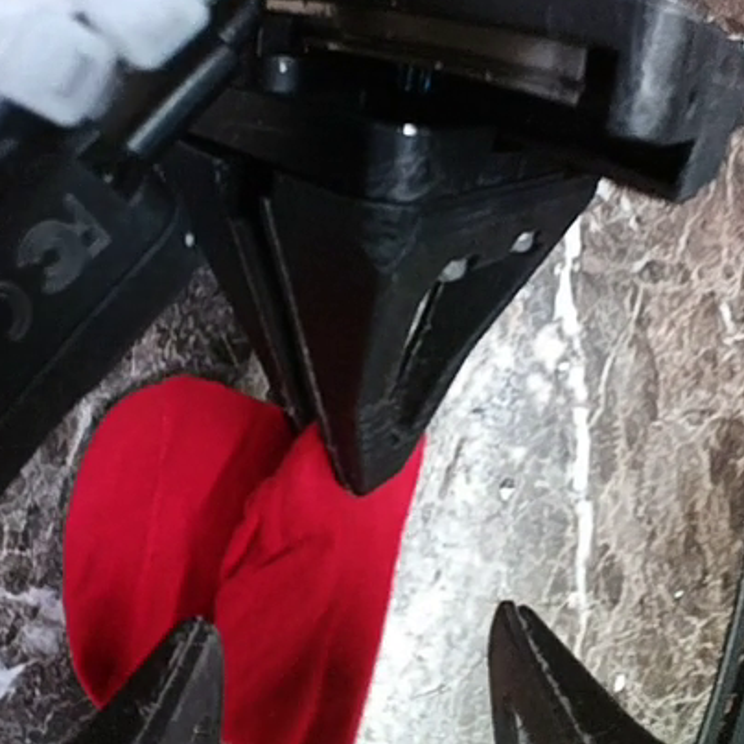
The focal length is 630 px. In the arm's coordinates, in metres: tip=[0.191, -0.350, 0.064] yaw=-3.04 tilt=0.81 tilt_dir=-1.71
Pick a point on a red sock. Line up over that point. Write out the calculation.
Red sock: at (216, 520)
Spot straight below the gripper: (318, 615)
Gap right in the image ≈ -0.019 m
Gap up in the image ≈ 0.020 m
Image right, in the arm's axes = (cos(yaw), sin(yaw)) = (cos(-3.04), sin(-3.04)) = (-0.995, -0.101)
Image up, in the arm's axes = (-sin(yaw), cos(yaw)) = (0.101, -0.995)
Move = gap right × image right + gap up × image up = -0.019 × (-0.995, -0.101) + 0.020 × (0.101, -0.995) = (0.021, -0.018) m
Goal = tip + move = (0.191, -0.350) + (0.021, -0.018) = (0.212, -0.368) m
Distance to move = √(0.021² + (-0.018)²) = 0.028 m
Lined up already (within 0.02 m)? 0.028 ≥ 0.02, so no
